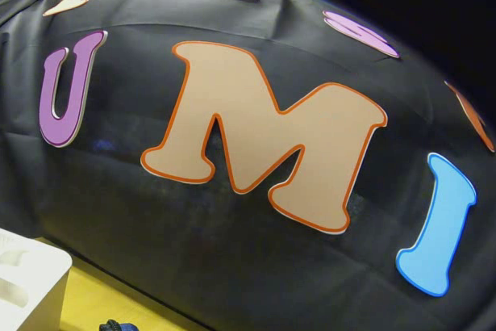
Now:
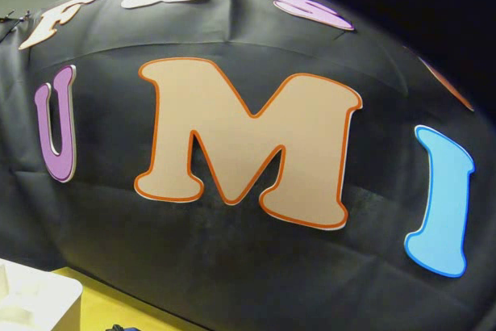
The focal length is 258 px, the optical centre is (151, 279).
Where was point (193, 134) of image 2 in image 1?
[215, 117]
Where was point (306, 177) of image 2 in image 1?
[319, 179]
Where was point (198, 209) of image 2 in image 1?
[203, 193]
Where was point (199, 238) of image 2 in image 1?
[197, 223]
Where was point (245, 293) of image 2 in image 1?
[234, 285]
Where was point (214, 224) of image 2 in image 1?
[216, 209]
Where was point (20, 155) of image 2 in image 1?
[14, 117]
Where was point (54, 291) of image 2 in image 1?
[39, 262]
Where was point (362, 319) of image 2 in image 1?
[344, 322]
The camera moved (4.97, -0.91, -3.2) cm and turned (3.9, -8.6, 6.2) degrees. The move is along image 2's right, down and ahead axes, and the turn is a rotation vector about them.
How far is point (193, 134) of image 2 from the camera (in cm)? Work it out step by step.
Match in image 1: (215, 117)
Lens distortion: too large to triangulate
Depth by eye ~ 35.7 cm
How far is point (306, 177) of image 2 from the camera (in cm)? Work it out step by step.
Match in image 1: (319, 179)
Lens distortion: too large to triangulate
Depth by eye ~ 31.7 cm
